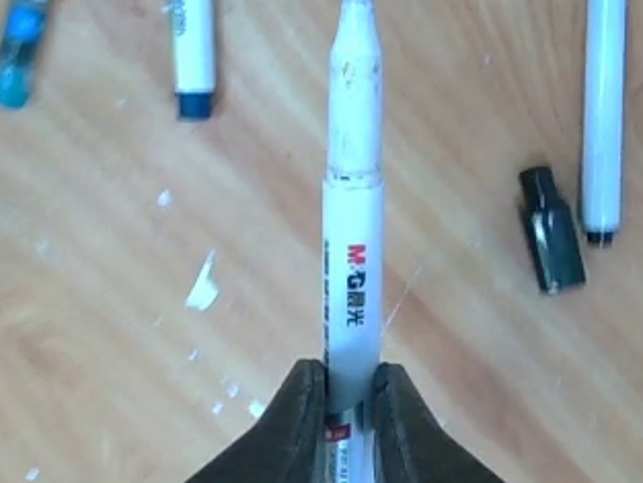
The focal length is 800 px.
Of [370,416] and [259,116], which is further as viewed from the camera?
[259,116]

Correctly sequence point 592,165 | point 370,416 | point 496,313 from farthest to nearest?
1. point 496,313
2. point 592,165
3. point 370,416

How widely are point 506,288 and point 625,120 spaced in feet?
0.182

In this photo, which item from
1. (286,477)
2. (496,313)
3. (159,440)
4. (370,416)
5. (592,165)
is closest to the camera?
(286,477)

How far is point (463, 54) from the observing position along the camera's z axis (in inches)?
8.27

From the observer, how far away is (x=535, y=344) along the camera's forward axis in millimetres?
227

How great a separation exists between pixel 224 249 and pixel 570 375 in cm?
10.6

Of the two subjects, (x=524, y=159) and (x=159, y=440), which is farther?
(x=159, y=440)

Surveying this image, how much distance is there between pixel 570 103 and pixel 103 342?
0.150m

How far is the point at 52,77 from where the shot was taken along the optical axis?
224mm

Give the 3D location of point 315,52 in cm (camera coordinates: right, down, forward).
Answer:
(-0.1, -5.0, 21.4)

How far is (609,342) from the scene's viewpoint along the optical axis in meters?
0.225

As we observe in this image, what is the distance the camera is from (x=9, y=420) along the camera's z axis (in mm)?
251

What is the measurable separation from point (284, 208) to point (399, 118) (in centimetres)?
4.1

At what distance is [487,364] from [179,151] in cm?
10.7

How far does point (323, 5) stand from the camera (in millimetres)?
211

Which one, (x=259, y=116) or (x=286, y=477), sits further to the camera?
(x=259, y=116)

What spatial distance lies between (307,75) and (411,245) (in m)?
0.055

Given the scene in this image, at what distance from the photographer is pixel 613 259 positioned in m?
0.219

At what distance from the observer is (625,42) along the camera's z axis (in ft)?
0.671

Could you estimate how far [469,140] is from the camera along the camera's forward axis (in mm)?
215

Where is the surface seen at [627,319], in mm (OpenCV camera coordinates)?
(87, 22, 223)

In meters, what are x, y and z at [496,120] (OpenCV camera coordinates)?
(0.047, -0.032, 0.213)
